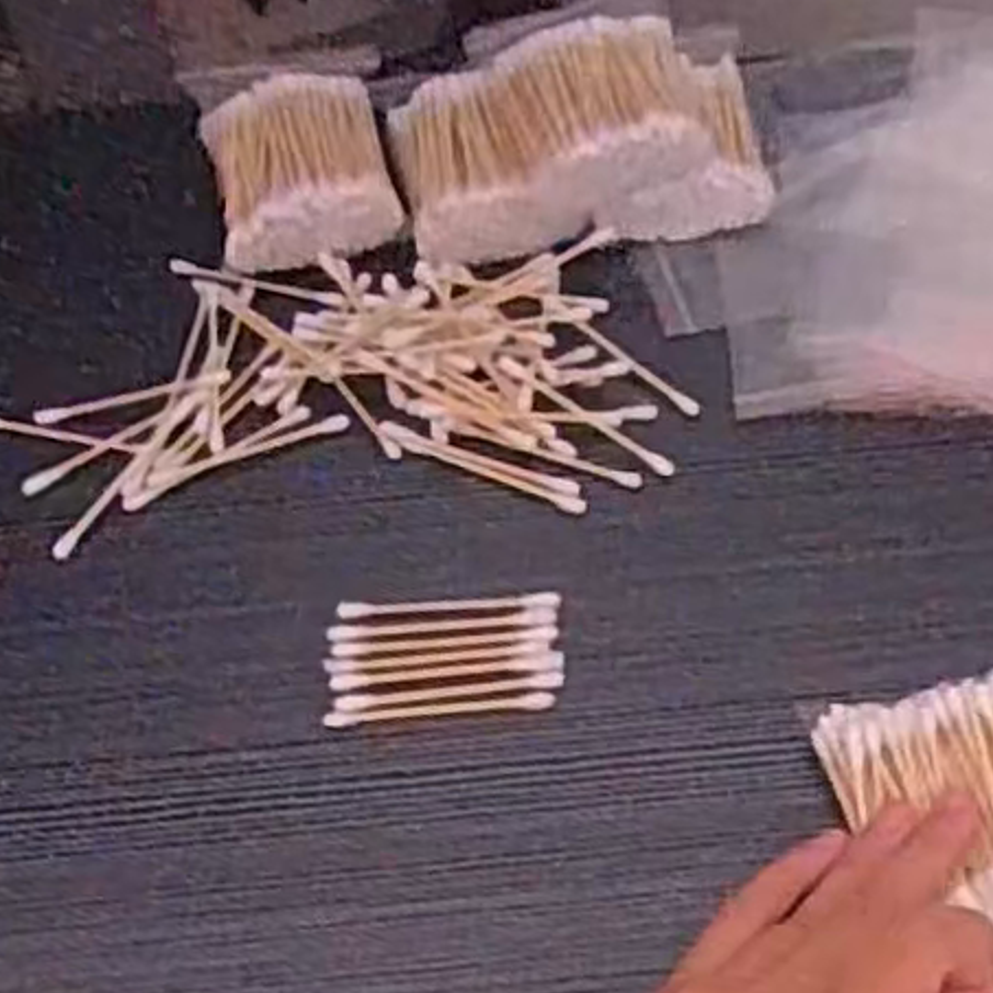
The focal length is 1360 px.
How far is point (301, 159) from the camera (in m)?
0.485
